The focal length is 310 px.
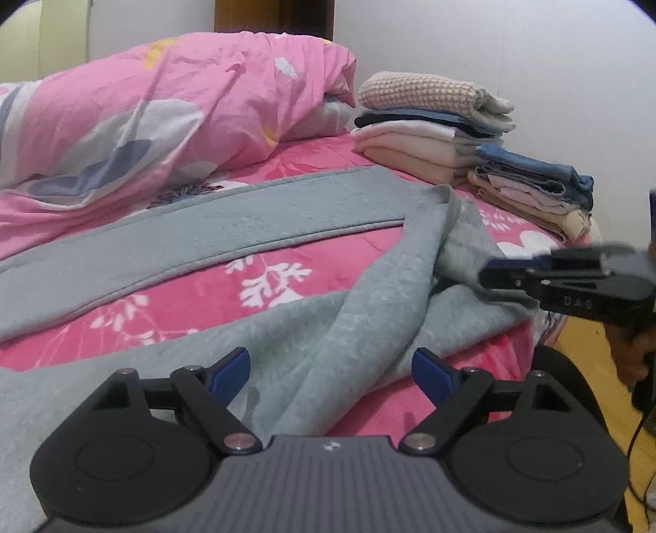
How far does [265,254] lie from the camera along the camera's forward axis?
0.309 m

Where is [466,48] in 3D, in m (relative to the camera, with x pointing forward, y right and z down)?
(1.030, 0.641, -1.095)

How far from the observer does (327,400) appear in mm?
135

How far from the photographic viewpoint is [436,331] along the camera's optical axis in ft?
0.649

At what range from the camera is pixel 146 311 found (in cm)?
23.9

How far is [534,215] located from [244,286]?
447 millimetres

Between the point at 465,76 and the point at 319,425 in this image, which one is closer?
the point at 319,425

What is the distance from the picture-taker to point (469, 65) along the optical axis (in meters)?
1.063

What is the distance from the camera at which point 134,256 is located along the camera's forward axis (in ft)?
0.997

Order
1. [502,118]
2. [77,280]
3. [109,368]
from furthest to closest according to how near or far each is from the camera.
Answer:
[502,118] > [77,280] > [109,368]

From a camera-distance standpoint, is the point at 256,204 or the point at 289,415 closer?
the point at 289,415

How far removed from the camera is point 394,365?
0.181 metres

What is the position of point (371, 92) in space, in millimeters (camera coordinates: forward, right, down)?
(559, 86, -399)

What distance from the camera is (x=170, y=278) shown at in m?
0.279

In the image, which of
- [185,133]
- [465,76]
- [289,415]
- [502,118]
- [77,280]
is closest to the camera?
[289,415]

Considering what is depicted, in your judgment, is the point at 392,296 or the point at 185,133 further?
the point at 185,133

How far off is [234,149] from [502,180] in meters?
0.471

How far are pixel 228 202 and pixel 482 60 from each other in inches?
53.59

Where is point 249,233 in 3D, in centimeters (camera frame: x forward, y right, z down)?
(33.5, -9.3, -5.2)

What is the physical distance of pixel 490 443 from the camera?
5.3 centimetres

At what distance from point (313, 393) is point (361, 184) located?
1.340ft

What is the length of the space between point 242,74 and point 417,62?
1.236 metres

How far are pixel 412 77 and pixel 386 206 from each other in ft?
1.017
